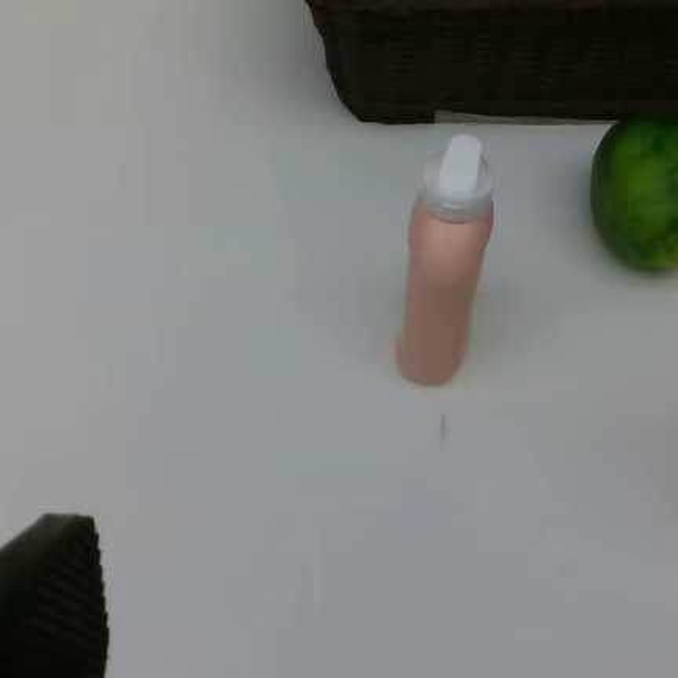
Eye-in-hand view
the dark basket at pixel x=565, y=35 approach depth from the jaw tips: 393 millimeters
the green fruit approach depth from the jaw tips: 325 millimeters
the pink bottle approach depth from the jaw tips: 242 millimeters
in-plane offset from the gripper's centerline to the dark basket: right 89 millimeters, up 13 millimeters
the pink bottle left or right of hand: right
